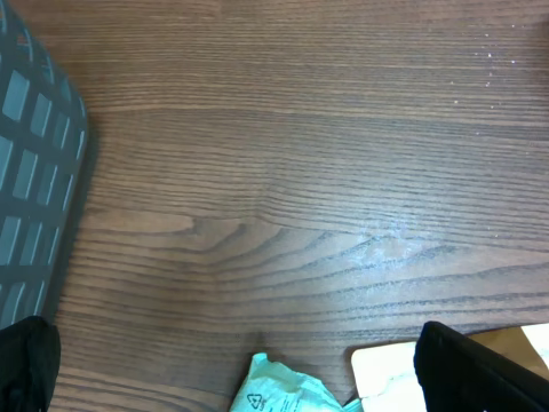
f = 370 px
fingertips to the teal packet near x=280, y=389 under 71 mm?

No.

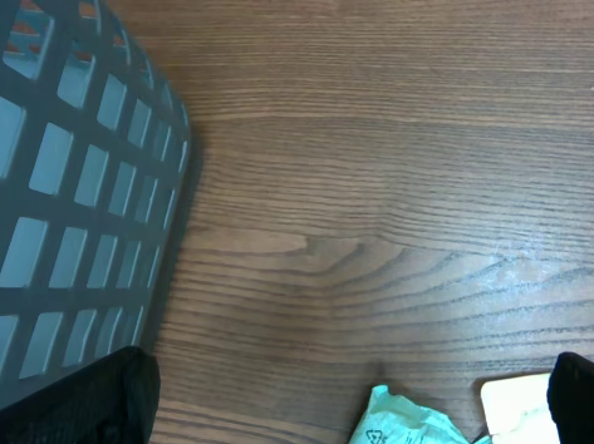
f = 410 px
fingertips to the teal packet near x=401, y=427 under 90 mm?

No.

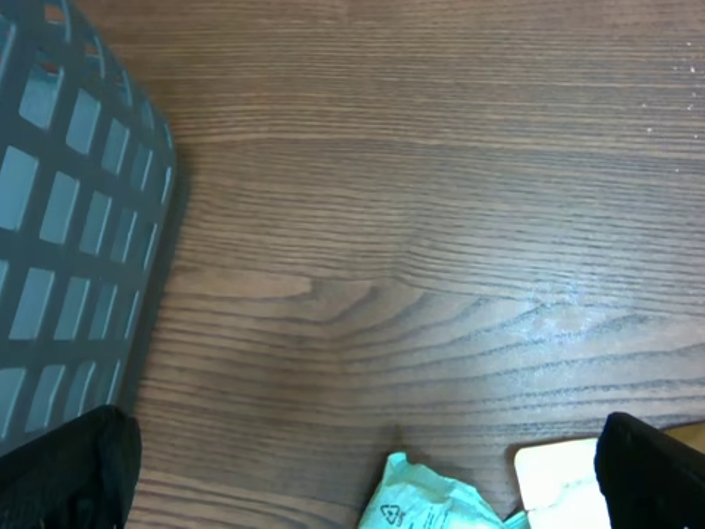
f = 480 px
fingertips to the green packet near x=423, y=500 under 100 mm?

No.

